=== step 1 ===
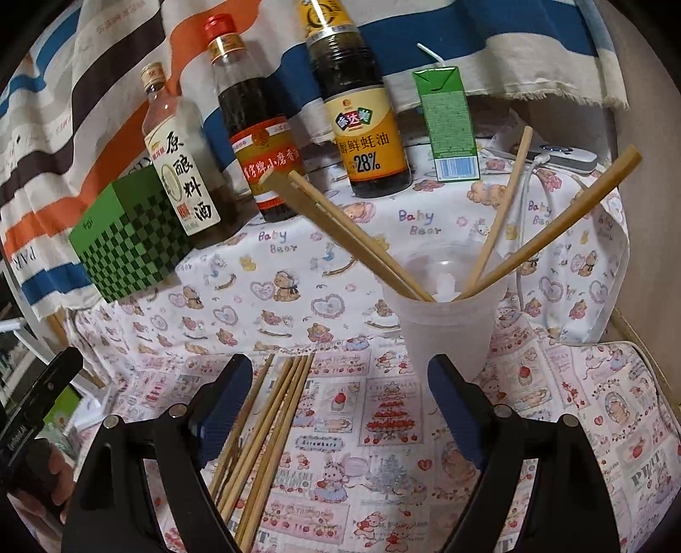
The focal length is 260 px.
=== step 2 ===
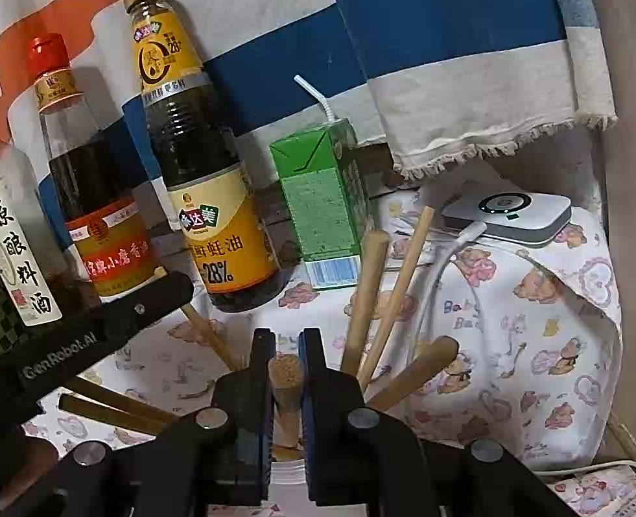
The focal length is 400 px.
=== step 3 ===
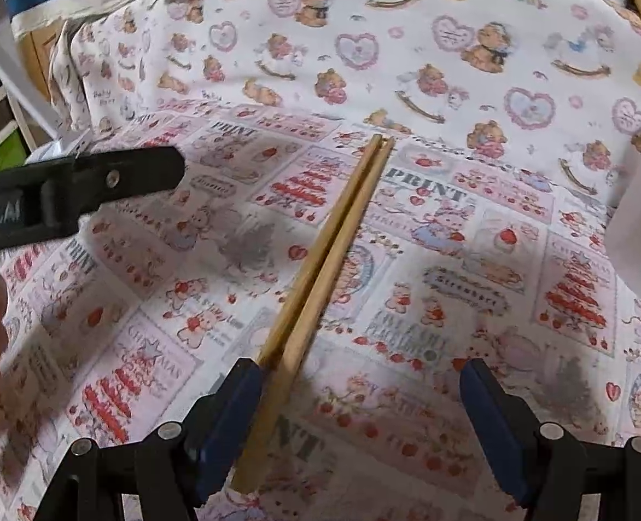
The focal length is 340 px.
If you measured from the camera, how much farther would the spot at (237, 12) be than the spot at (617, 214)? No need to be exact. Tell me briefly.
Something like 8 cm.

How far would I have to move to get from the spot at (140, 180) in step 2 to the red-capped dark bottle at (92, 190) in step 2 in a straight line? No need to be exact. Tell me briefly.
6 cm

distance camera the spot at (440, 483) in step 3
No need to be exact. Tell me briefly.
10 cm from the camera.

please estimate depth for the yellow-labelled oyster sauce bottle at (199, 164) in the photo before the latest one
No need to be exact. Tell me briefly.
Roughly 25 cm.

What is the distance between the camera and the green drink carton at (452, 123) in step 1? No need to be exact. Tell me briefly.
Roughly 18 cm.

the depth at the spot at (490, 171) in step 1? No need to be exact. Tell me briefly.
Looks like 21 cm.

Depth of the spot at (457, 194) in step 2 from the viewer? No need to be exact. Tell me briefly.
Estimated at 33 cm.

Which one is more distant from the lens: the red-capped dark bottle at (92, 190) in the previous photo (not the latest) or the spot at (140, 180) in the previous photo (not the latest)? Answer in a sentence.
The spot at (140, 180) in the previous photo (not the latest) is farther.

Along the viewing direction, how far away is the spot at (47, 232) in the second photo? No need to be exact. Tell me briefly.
Estimated at 31 cm.

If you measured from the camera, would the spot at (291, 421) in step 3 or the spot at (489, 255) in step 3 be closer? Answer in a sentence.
The spot at (291, 421) in step 3 is in front.

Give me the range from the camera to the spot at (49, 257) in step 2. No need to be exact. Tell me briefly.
Approximately 31 cm.

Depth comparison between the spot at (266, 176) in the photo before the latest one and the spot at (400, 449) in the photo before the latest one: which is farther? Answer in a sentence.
The more distant is the spot at (266, 176) in the photo before the latest one.

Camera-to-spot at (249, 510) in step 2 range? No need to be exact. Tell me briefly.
Around 27 cm.

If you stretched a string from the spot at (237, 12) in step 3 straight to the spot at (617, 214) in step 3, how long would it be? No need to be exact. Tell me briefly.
Looks like 34 cm.

